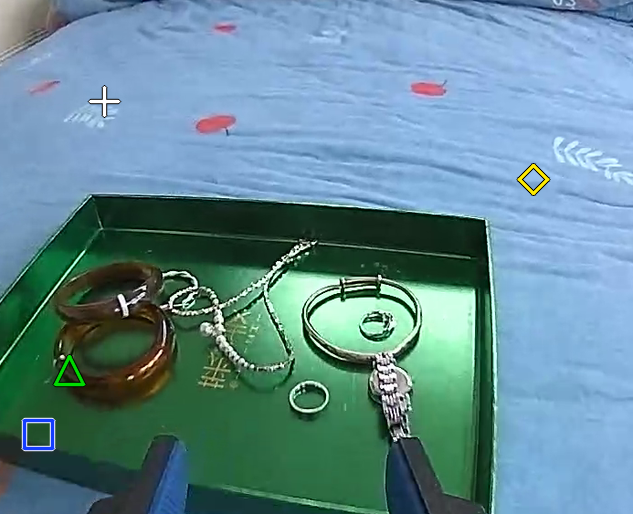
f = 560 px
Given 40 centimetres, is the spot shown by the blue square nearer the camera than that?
yes

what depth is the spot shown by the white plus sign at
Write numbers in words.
sixty-eight centimetres

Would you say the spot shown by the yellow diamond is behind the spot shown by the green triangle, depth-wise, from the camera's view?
yes

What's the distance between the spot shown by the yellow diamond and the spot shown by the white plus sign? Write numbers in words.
fifty-three centimetres

